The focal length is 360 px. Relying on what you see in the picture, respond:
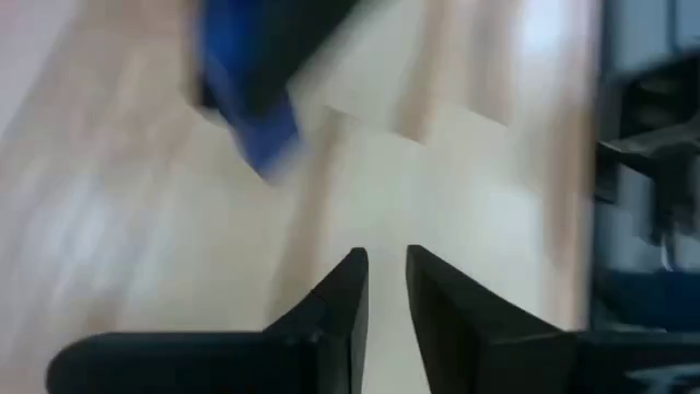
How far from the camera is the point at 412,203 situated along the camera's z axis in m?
0.13

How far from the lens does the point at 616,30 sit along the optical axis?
18.6 cm

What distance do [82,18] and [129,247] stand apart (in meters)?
0.07

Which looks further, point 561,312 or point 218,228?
point 561,312

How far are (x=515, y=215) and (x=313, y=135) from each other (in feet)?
0.28

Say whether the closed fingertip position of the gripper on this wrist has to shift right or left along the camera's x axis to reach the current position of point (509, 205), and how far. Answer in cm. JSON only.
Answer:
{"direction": "right", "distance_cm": 5.3}

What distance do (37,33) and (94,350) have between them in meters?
0.11

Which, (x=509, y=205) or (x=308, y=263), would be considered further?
(x=509, y=205)

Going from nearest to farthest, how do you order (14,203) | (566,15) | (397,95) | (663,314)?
(14,203) → (397,95) → (663,314) → (566,15)

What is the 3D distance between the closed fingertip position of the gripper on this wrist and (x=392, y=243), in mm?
14

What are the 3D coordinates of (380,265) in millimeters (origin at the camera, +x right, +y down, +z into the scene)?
(9, 22, 119)

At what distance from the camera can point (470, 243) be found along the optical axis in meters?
0.13

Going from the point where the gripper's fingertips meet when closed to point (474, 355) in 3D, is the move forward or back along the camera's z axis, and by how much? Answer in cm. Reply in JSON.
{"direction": "back", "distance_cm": 5.0}

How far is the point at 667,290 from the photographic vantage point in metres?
0.16

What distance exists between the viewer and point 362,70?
13.2 cm

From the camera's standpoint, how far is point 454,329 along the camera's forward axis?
67 millimetres

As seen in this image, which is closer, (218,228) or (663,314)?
(218,228)

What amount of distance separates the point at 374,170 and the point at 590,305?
0.11 meters

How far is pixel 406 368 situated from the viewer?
11.6 cm

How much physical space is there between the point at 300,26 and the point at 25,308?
97mm

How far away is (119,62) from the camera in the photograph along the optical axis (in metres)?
0.11

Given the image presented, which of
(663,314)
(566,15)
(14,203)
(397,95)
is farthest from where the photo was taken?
(566,15)

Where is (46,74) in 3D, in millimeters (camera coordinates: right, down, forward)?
(-87, -36, 99)

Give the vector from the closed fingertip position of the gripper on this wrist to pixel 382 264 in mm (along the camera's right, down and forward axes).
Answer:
(0, 2, 10)

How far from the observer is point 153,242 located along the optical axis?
0.329 ft

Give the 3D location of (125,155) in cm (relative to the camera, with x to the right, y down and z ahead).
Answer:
(-6.6, -1.3, 10.2)

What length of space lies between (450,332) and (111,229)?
0.304ft
